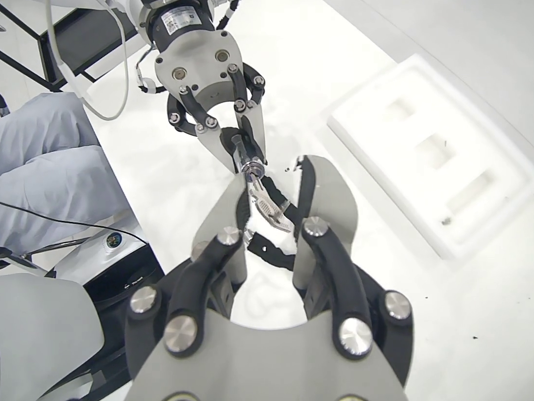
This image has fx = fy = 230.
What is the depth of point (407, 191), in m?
0.369
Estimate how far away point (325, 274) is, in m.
0.074
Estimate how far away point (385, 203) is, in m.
0.401
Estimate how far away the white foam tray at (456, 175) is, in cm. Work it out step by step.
Actual span ~ 31.9 cm
Edge pixels: (373, 80), (501, 228)
Apparent span = sqrt((501 - 373)**2 + (228 - 80)**2) = 196 px
Distance = focal length * actual span / apparent span = 230 * 31.9 / 196 = 37.4 cm
